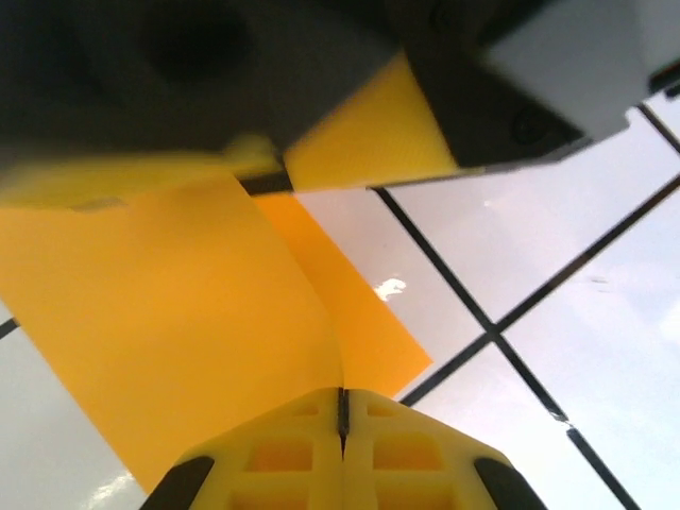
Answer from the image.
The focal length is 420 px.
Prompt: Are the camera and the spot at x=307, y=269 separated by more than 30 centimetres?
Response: no

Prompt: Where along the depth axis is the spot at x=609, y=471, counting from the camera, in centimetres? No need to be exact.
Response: I'd estimate 14 centimetres.

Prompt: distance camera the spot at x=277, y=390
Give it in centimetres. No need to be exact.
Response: Approximately 14 centimetres.

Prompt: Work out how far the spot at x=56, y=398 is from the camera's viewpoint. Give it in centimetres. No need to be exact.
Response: Depth: 14 centimetres.

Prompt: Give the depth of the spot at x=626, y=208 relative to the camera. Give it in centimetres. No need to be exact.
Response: Looks like 15 centimetres.

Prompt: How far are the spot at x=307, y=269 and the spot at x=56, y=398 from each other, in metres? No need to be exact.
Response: Looks like 0.09 metres.

